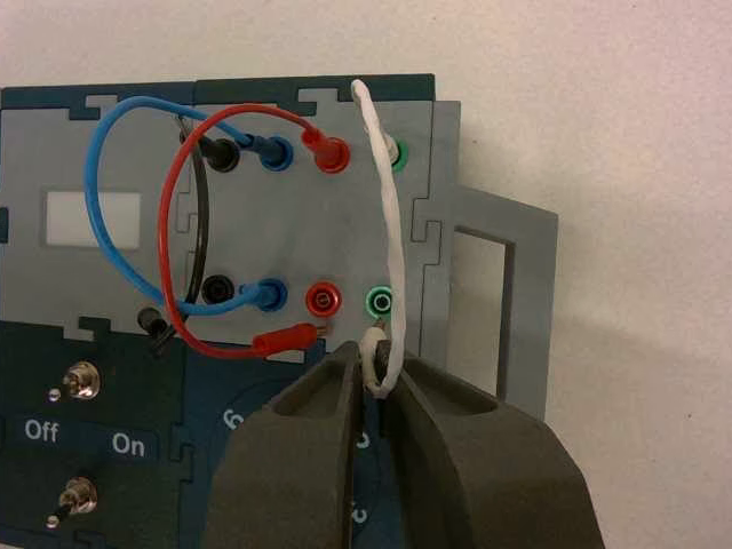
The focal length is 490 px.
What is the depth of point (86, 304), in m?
0.220
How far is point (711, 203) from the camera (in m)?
0.240
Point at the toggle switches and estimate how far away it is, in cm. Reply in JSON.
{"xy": [80, 381], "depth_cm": 21.3}
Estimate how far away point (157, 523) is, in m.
0.215
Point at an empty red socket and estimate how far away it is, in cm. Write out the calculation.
Location: (323, 297)
Edge pixels: (305, 300), (342, 300)
Size in the image = 342 - 305 = 37 px
Actual size ≈ 1.5 cm
Distance = focal length × actual size / size in the image = 490 × 1.5 / 37 = 19.9 cm
